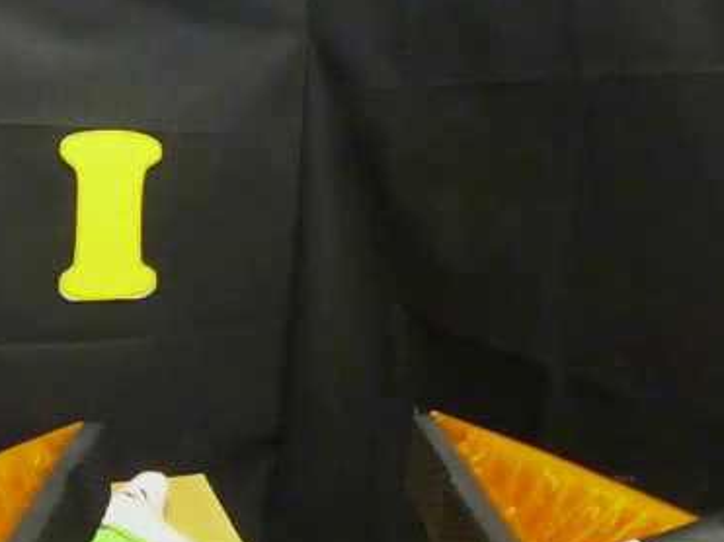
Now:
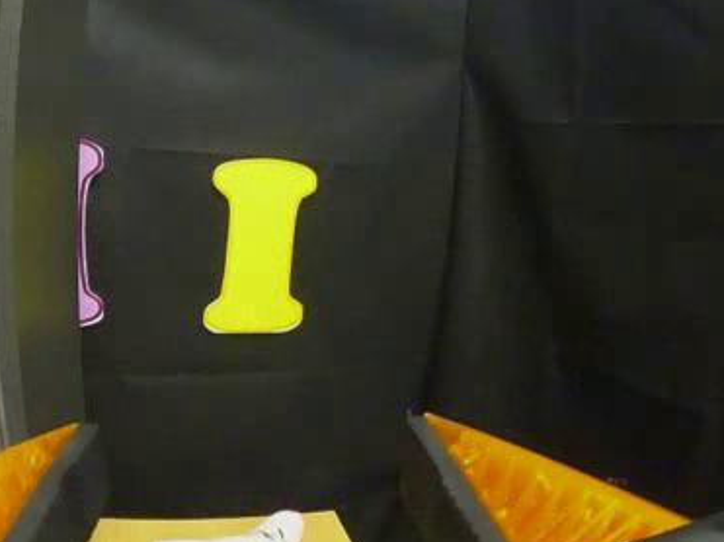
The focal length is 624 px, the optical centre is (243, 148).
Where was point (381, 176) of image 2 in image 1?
[227, 144]
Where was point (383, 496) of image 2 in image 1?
[264, 463]
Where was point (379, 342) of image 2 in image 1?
[234, 307]
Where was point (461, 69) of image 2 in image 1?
[305, 41]
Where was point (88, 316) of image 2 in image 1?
out of view
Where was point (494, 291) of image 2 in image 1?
[344, 254]
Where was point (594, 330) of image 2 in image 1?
[435, 287]
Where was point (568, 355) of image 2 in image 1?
[414, 313]
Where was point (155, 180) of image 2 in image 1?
[3, 153]
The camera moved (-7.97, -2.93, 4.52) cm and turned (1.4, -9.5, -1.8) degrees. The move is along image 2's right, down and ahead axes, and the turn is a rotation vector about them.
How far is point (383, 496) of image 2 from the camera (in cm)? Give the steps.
Same point in image 1: (264, 463)
Lens distortion: too large to triangulate
Depth by eye ~ 103.1 cm
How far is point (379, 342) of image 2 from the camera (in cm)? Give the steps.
Same point in image 1: (234, 307)
Lens distortion: too large to triangulate
Depth by eye ~ 101.2 cm
